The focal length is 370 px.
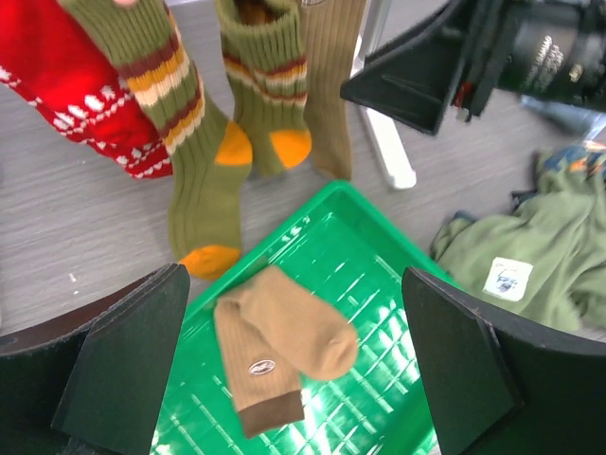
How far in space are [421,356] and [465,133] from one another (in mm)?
475

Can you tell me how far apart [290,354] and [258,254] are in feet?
0.371

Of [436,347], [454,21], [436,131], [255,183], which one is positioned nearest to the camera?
[436,347]

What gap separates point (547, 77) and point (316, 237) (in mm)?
276

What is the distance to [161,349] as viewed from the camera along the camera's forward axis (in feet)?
0.398

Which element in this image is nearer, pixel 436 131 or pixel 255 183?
pixel 436 131

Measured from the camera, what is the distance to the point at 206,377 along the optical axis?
1.252 feet

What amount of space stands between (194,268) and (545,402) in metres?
0.377

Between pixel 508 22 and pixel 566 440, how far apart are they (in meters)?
0.223

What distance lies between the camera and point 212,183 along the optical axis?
0.356 metres

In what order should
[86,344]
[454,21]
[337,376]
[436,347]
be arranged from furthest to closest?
[337,376]
[454,21]
[436,347]
[86,344]

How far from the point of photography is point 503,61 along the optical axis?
223 millimetres

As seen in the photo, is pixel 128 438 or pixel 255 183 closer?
pixel 128 438

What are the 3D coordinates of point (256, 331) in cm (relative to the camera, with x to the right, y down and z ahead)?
(-5.1, 10.9, 39.7)

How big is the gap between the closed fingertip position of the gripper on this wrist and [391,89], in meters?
0.171

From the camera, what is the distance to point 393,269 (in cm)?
43.4

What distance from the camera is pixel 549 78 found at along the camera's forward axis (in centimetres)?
22.9

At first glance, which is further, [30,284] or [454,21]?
[30,284]

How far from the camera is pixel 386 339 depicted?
41.2cm

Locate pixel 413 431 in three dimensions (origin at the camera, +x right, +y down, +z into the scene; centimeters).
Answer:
(10.4, 19.3, 35.2)

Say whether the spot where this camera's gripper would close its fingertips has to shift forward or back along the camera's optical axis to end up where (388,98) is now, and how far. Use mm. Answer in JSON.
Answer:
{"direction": "forward", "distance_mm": 113}

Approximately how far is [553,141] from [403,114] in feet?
1.320

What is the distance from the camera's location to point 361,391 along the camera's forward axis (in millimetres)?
392

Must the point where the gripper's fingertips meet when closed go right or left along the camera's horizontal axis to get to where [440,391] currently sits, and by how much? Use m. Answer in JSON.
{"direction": "right", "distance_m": 0.045}

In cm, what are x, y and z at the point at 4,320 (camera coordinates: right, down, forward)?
(-31.3, 9.5, 38.4)

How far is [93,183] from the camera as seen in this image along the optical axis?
17.55 inches

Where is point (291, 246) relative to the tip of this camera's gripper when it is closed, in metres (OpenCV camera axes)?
(-0.012, 0.002, 0.286)
